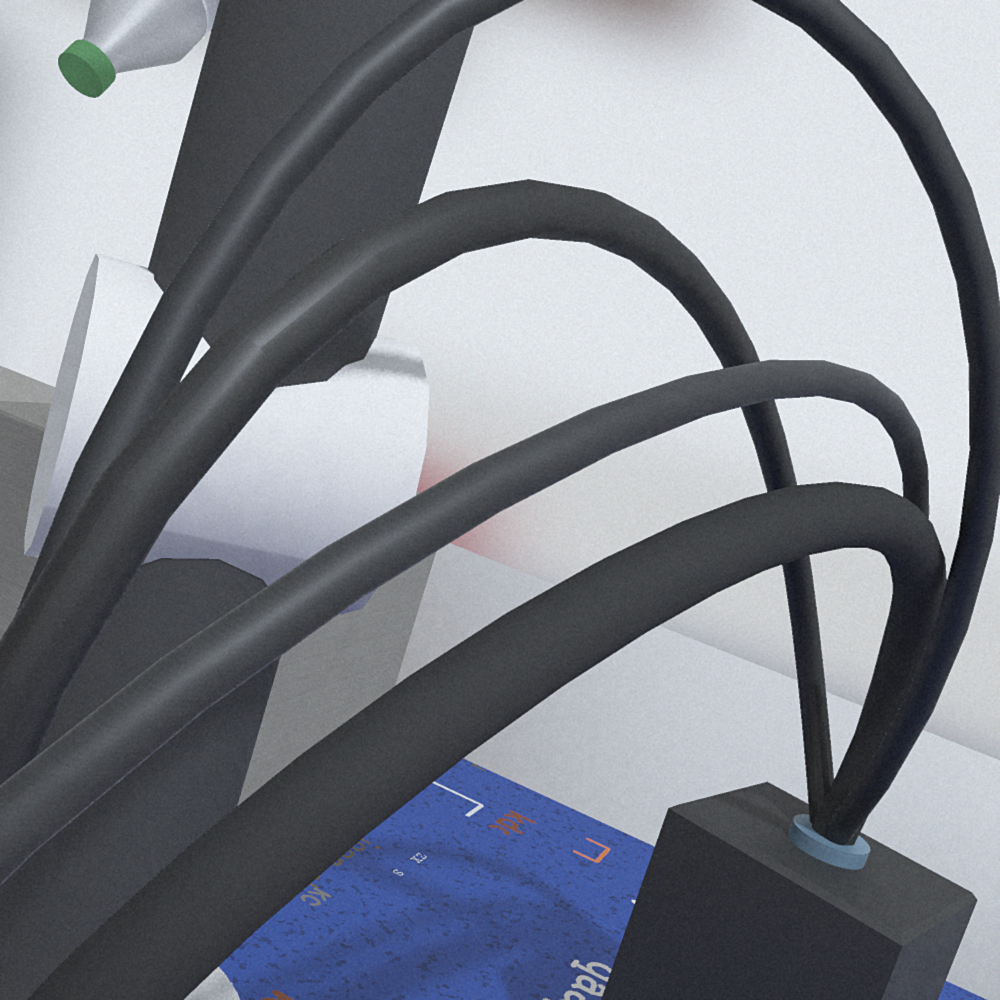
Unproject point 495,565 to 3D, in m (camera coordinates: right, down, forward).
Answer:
(-0.017, 0.254, 4.739)

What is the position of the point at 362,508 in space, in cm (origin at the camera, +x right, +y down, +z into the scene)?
(-3.2, 0.2, 28.5)

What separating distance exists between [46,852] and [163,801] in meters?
0.03

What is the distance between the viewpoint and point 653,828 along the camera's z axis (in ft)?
8.63

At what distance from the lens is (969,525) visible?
0.968 ft

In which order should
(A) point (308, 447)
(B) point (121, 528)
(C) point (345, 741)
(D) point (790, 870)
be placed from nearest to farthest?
(B) point (121, 528), (C) point (345, 741), (A) point (308, 447), (D) point (790, 870)

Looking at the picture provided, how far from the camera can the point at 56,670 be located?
12.9 centimetres

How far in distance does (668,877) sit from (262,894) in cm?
24.7

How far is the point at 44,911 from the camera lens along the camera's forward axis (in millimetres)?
298

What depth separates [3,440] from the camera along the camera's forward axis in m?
1.59

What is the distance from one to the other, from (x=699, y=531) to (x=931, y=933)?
209 mm

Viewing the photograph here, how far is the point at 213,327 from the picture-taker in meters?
0.27

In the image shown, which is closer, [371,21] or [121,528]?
[121,528]

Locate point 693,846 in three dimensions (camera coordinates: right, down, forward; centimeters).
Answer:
(5.9, 10.5, 37.0)

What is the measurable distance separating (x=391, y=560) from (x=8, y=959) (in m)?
0.23

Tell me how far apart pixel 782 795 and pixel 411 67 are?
0.29m

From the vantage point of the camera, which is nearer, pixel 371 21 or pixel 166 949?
pixel 166 949

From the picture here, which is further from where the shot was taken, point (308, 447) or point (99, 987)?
point (308, 447)

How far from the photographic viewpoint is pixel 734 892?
1.183 ft

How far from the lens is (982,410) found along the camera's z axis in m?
0.28

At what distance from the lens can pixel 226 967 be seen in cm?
42.2

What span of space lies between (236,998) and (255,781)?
1.34 metres

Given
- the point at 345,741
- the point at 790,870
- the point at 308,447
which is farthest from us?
the point at 790,870
